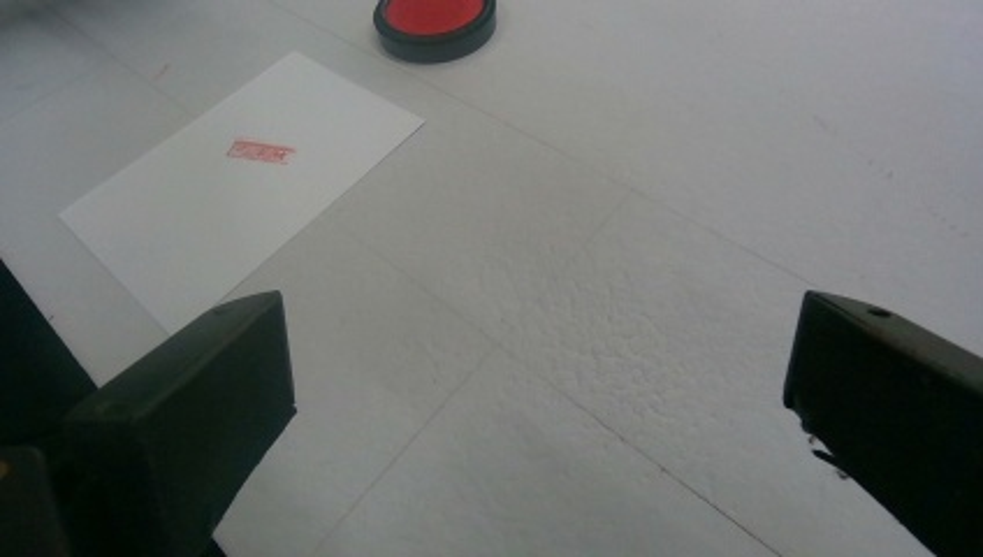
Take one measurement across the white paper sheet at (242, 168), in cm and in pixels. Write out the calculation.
Physical size ≈ 14.5 cm
Opposite edges: (116, 277), (345, 80)
Size in pixels = sqrt((345 - 116)^2 + (277 - 80)^2) = 302 px
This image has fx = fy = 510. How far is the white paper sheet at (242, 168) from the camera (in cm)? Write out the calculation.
Depth = focal length * physical size / size in pixels = 510 * 14.5 / 302 = 24.5 cm
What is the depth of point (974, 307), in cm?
17.8
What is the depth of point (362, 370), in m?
0.185
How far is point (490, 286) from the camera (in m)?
0.198
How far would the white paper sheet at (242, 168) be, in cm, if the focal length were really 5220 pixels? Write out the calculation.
Depth = focal length * physical size / size in pixels = 5220 * 14.5 / 302 = 250.6 cm
